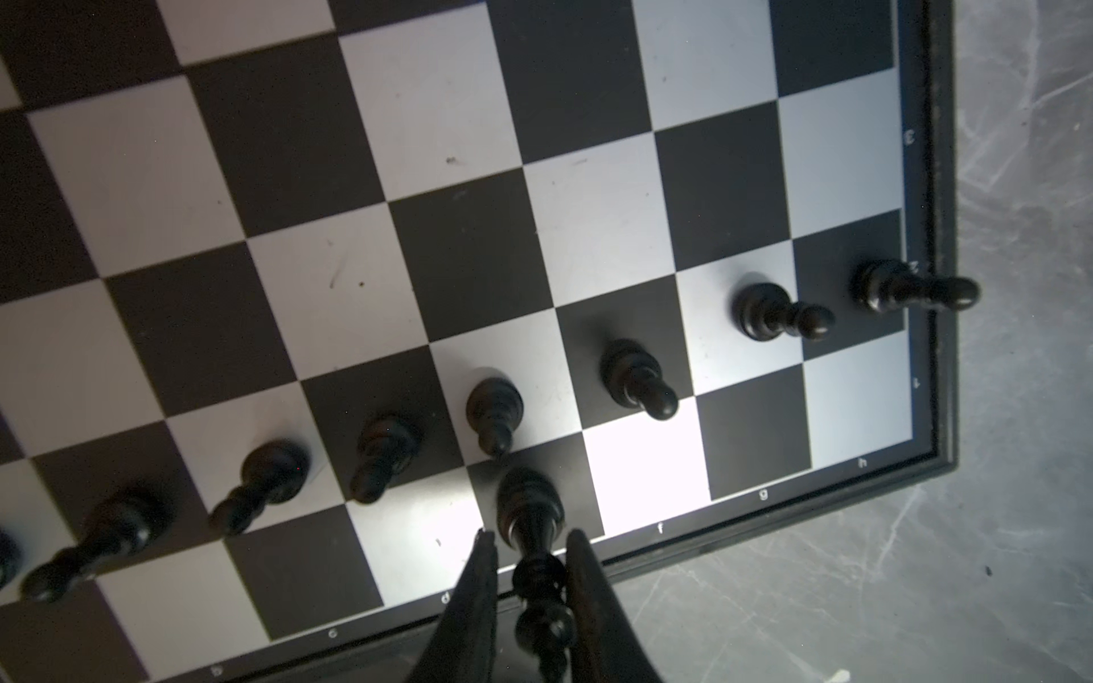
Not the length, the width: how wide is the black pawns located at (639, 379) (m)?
The black pawns located at (639, 379): about 0.016 metres.
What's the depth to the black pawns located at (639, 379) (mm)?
101 millimetres.
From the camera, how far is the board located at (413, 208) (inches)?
Its depth is about 3.9 inches.
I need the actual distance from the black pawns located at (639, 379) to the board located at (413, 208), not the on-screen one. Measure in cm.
Just about 7.2 centimetres.
